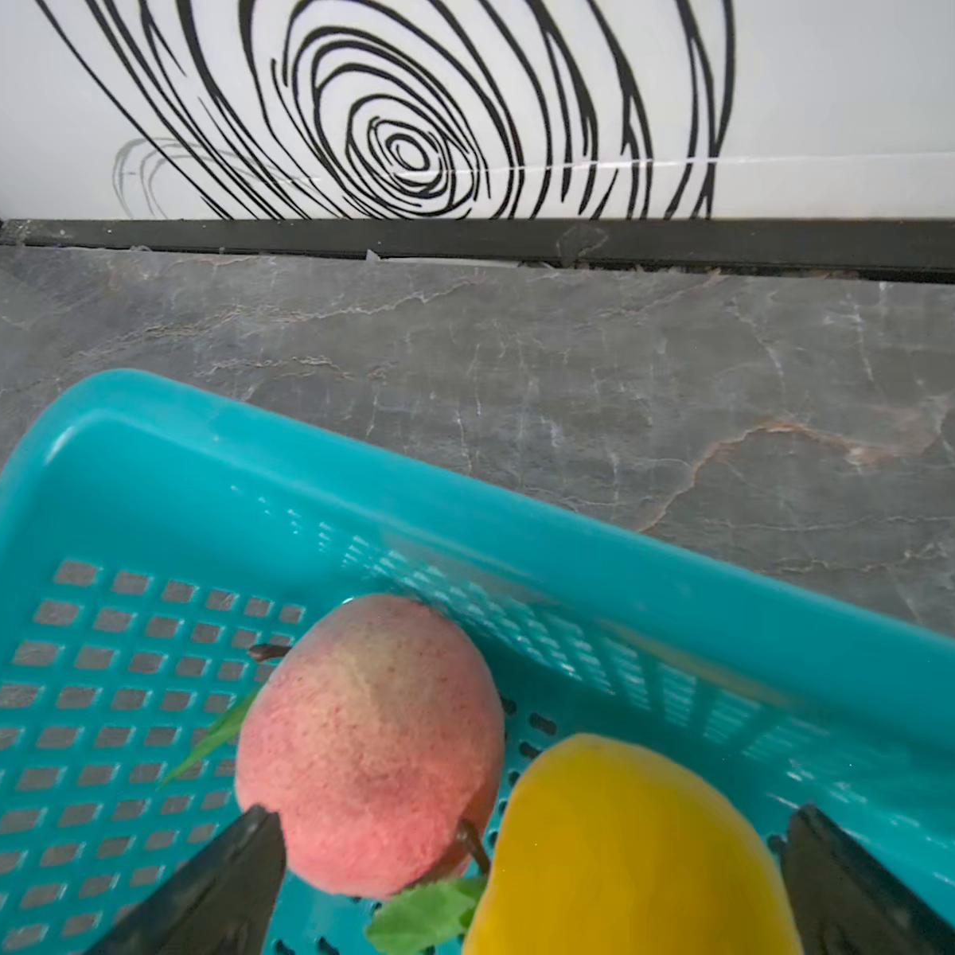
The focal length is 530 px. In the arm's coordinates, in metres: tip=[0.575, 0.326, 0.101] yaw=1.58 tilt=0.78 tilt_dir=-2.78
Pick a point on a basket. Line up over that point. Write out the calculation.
Basket: pixel (365, 495)
Spot straight below the gripper: (635, 716)
Error right in the image ≈ -0.034 m
Error up in the image ≈ 0.047 m
Image right, in the arm's axes = (cos(yaw), sin(yaw)) = (cos(1.58), sin(1.58)) = (-0.009, 1.000)
Image up, in the arm's axes = (-sin(yaw), cos(yaw)) = (-1.000, -0.009)
Move = error right × image right + error up × image up = -0.034 × (-0.009, 1.000) + 0.047 × (-1.000, -0.009) = (-0.047, -0.034) m
Target = tip + move = (0.575, 0.326) + (-0.047, -0.034) = (0.528, 0.292) m
Length of the move = √((-0.047)² + (-0.034)²) = 0.058 m
Already lined up (within 0.02 m)? 0.058 ≥ 0.02, so no
